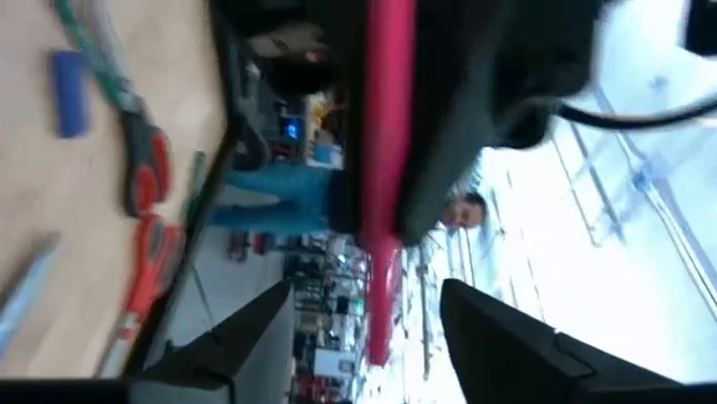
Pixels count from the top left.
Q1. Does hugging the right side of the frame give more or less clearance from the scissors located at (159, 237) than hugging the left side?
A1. more

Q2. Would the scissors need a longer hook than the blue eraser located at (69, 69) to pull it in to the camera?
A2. yes

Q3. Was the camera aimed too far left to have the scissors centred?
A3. no

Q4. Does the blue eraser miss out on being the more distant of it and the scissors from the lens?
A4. yes

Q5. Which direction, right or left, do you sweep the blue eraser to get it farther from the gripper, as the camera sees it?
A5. left

